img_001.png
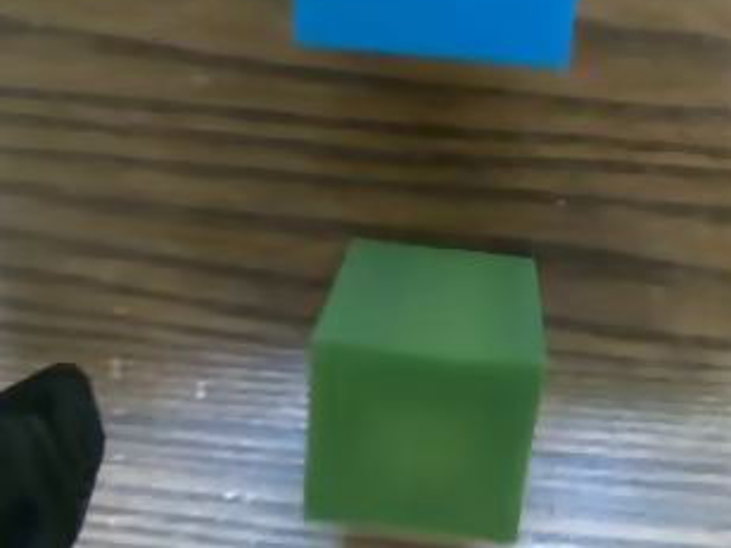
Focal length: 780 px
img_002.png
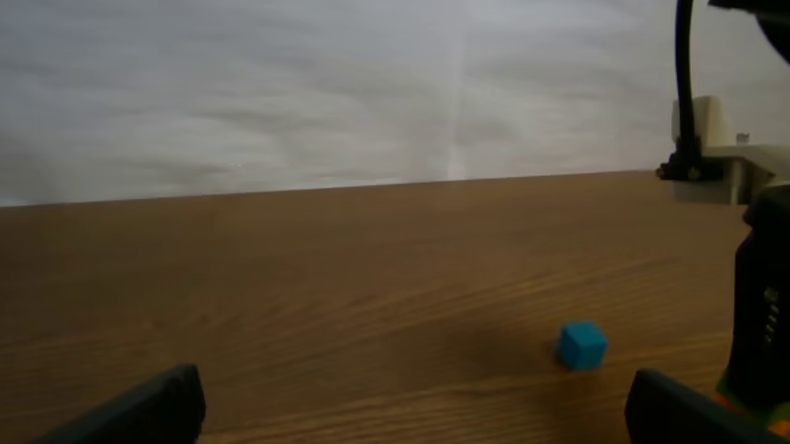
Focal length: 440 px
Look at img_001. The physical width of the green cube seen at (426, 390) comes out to 27mm.
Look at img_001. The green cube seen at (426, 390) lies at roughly 89mm from the camera.
